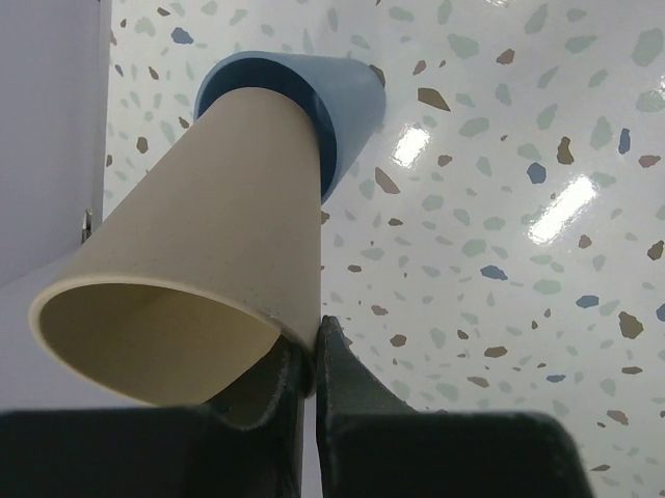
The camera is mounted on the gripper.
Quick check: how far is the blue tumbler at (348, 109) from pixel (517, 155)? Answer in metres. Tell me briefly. From the blue tumbler at (348, 109) to pixel (517, 155) it is 0.143 metres.
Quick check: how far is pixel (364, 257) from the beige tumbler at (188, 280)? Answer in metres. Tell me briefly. From pixel (364, 257) to the beige tumbler at (188, 280) it is 0.285 metres.
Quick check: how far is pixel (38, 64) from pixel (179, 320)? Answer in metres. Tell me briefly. From pixel (38, 64) to pixel (179, 320) it is 0.344 metres.
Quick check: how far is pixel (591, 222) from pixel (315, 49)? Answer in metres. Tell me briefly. From pixel (591, 222) to pixel (315, 49) it is 0.239 metres.
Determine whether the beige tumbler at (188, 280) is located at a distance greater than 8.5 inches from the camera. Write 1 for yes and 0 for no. 0
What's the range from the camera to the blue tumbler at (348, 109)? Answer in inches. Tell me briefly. The camera is separated from the blue tumbler at (348, 109) by 8.3 inches.
